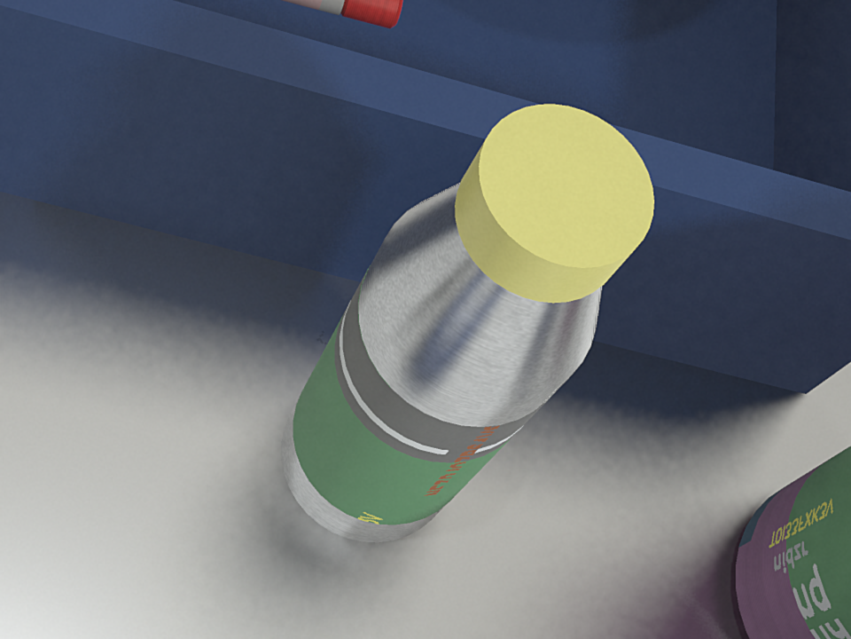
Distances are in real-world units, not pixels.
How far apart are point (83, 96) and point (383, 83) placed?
0.065 meters

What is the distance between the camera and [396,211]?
0.329 m

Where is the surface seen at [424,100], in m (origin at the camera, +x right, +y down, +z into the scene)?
(0.000, -0.046, 0.299)

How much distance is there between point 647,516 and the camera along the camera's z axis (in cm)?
35.7

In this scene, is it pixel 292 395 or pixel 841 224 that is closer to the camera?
pixel 841 224

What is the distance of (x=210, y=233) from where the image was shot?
1.149 ft

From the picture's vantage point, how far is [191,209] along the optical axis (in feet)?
1.118

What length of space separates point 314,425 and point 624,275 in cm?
8.8

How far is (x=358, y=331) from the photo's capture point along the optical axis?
0.879 ft

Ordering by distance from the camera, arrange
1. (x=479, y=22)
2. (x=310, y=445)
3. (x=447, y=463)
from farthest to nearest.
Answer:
(x=479, y=22) → (x=310, y=445) → (x=447, y=463)

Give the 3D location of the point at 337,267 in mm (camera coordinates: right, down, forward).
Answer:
(-22, -13, 357)

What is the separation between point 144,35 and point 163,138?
0.033 meters

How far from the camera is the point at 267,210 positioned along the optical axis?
337mm

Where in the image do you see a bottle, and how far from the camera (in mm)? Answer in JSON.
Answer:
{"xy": [465, 323], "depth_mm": 241}

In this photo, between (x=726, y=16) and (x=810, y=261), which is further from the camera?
(x=726, y=16)

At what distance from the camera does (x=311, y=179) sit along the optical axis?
0.322m

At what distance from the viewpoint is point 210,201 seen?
33.6 centimetres

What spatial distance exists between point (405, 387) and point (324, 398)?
0.040 metres
